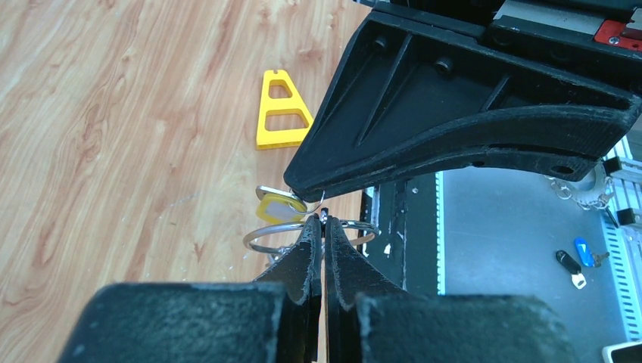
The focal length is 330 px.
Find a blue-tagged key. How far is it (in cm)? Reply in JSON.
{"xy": [587, 260], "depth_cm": 55.2}
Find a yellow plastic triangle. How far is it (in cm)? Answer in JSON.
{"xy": [275, 106], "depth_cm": 48.5}
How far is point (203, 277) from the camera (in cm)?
39.1
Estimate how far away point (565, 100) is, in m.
0.103
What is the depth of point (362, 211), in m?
0.480
